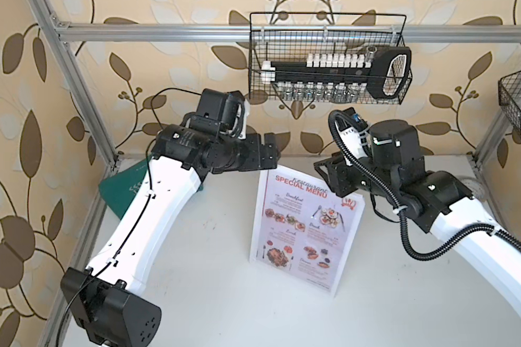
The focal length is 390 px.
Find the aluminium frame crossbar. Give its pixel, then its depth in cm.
(59, 32), 93.0 cm
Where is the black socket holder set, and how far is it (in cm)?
(382, 72), 85.8 cm
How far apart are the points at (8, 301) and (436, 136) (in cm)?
118.6
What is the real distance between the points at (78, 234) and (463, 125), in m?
1.182
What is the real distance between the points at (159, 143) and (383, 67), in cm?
53.8
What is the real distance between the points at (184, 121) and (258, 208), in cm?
33.1
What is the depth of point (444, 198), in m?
0.534
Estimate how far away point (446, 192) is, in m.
0.541
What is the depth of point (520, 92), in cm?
88.0
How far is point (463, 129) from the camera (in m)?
1.184
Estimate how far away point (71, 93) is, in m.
1.052
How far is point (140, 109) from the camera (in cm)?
113.4
